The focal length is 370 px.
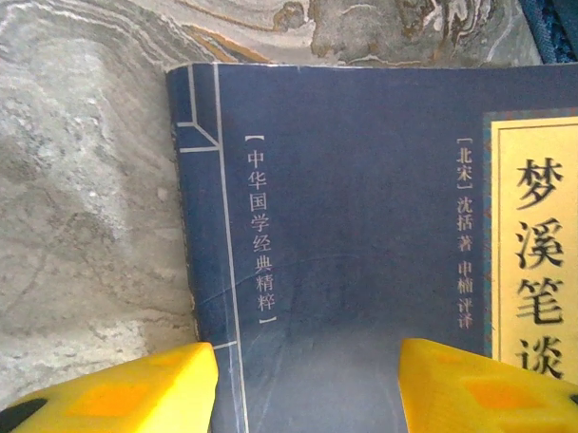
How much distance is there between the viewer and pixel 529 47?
5.51 inches

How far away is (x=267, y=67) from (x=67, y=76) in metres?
0.042

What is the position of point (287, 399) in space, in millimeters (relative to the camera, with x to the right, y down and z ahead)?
(0, 47, 95)

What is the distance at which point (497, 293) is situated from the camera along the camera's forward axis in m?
0.099

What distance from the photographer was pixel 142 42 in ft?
0.269

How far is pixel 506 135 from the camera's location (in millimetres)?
92

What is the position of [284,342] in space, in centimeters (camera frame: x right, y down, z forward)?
(-0.1, 3.1, 9.2)

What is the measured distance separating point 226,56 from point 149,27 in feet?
0.059

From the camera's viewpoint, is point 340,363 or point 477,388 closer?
point 477,388

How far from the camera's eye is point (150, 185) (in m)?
0.087

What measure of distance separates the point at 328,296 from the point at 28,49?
83 mm

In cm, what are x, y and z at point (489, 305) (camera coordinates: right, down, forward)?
(5.4, 2.4, 9.9)

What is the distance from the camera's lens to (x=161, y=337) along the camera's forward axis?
3.68 inches

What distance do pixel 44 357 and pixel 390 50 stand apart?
121mm

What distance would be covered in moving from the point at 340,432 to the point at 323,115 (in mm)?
84

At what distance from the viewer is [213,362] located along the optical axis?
0.094 m

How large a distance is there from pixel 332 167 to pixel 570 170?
6.2cm

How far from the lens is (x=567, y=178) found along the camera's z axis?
0.094 metres

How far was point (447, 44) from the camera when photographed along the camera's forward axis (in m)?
0.122
